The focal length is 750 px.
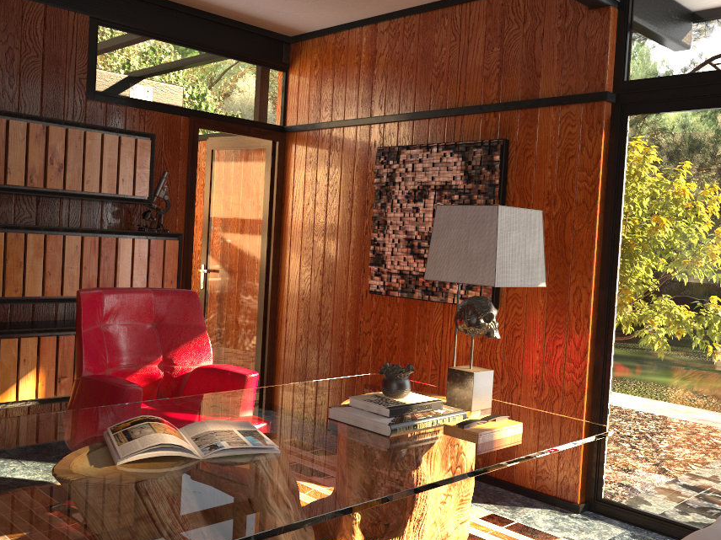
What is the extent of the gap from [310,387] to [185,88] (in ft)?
8.06

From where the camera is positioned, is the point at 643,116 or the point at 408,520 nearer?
the point at 408,520

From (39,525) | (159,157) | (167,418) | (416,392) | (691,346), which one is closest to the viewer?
(39,525)

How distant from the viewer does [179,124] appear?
4.57 m

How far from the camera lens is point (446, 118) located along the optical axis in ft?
13.5

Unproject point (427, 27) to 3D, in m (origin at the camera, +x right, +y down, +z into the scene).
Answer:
(0.38, -1.37, 4.22)

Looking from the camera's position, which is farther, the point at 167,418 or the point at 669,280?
the point at 669,280

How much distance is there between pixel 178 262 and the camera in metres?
4.30

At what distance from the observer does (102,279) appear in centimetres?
397

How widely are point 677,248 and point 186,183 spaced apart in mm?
2851

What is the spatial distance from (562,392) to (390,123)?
186 cm

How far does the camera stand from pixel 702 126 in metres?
3.20

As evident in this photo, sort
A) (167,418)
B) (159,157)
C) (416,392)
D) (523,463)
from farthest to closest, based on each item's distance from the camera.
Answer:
(159,157) → (523,463) → (416,392) → (167,418)

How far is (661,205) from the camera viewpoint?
131 inches

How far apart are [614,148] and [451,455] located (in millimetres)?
1982

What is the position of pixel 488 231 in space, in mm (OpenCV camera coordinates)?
(434, -131, 2521)

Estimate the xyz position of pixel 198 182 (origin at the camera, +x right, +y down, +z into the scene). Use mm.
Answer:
(-1277, -692, 5922)

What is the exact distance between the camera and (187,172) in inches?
182

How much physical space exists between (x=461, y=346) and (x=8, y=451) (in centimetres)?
255

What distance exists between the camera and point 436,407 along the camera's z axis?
2.47 meters

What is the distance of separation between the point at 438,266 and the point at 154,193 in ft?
7.23

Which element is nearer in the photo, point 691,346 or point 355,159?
point 691,346

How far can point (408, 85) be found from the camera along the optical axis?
170 inches
